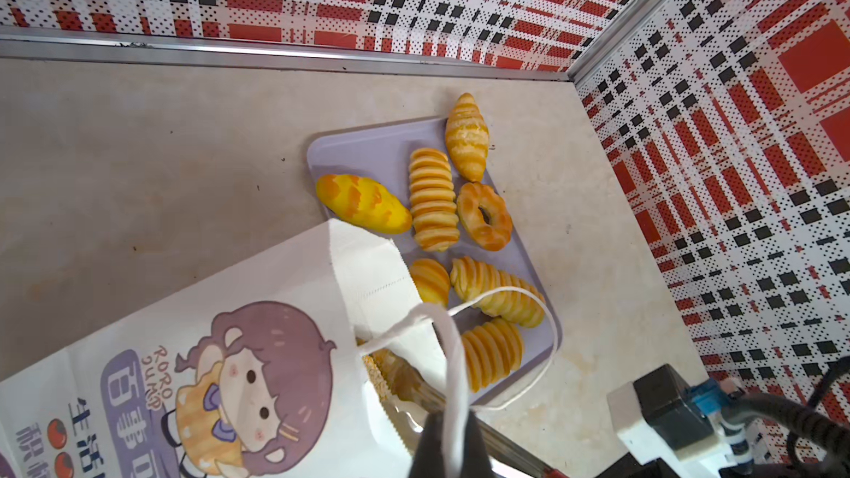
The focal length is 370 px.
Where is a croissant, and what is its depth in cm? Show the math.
Position in the image: (466, 125)
Endpoints: (462, 176), (471, 95)
Apparent size = sqrt((471 - 462)^2 + (176 - 95)^2) = 81 px
True size ≈ 12.8 cm
Distance = focal length * true size / apparent size = 370 * 12.8 / 81 = 58.5 cm
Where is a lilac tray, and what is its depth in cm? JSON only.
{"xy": [367, 152], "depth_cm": 52.1}
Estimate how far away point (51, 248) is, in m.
0.339
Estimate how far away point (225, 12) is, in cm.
49.0
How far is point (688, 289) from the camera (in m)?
0.759
